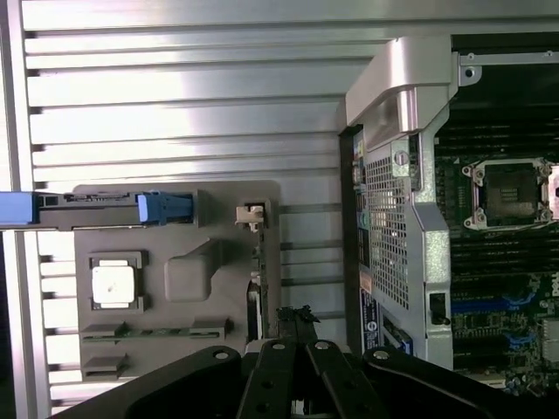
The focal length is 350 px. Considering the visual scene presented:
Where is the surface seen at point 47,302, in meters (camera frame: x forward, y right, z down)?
(0.374, -0.254, 0.098)

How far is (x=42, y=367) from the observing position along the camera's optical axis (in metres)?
0.375

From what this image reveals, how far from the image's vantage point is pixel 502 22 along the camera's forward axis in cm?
37.2

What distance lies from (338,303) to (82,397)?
304 millimetres

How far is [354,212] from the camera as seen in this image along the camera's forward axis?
35.9 cm

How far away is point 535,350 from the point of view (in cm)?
36.9

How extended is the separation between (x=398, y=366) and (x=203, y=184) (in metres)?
0.305

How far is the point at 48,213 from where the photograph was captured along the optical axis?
0.216 meters

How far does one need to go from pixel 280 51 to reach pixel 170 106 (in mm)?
133

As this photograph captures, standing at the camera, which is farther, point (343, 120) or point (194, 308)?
point (194, 308)

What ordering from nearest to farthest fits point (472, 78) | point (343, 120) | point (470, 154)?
point (472, 78) < point (343, 120) < point (470, 154)

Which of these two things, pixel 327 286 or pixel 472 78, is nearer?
pixel 472 78

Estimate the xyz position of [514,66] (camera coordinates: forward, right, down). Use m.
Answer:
(0.217, 0.150, -0.094)

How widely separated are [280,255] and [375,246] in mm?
112

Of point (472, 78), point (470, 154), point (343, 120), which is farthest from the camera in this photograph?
point (470, 154)

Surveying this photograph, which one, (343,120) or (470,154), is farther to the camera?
(470,154)

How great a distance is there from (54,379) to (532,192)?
1.831ft

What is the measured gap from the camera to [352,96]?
29.5 cm

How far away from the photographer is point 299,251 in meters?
0.379

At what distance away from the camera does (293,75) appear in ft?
1.219

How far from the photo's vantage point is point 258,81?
1.217 ft

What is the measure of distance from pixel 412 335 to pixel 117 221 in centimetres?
20.8

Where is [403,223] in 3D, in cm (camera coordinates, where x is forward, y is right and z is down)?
(23.9, 8.7, 0.7)
